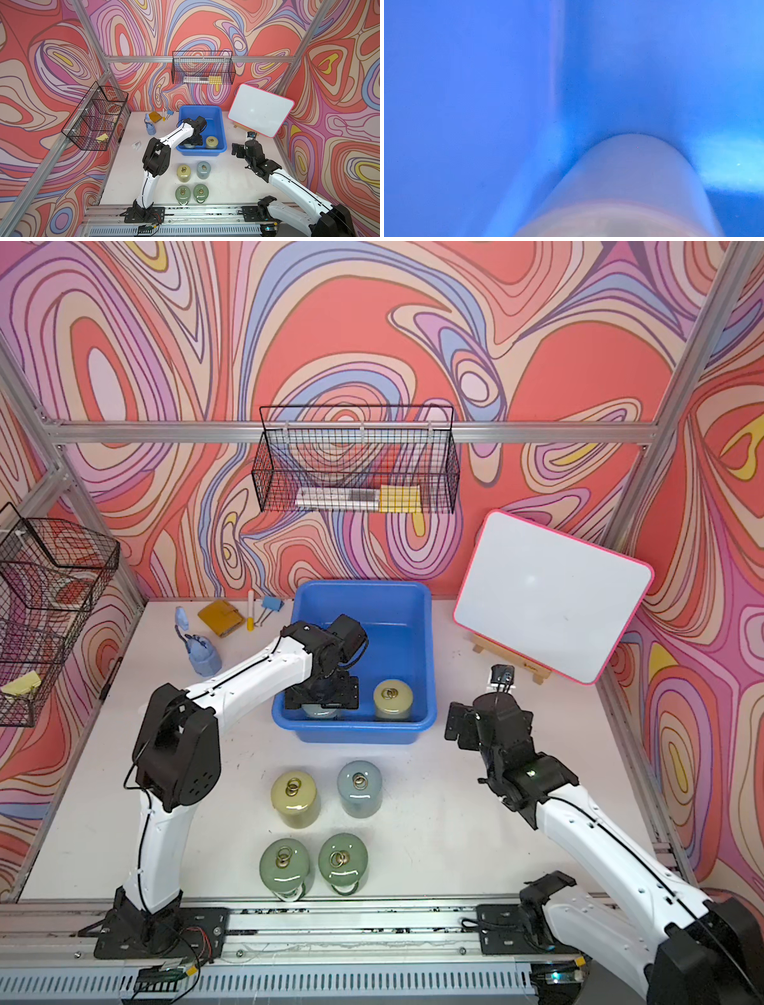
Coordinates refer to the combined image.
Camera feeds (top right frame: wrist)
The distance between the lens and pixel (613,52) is 14.0 centimetres.
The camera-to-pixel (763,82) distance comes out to 12.0 centimetres.
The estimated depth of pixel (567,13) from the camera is 14.4 centimetres.
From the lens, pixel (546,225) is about 6.7 centimetres away.
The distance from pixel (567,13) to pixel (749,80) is 9.9 centimetres.
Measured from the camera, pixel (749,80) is 12.2 centimetres away.
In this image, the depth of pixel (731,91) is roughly 12.5 centimetres.
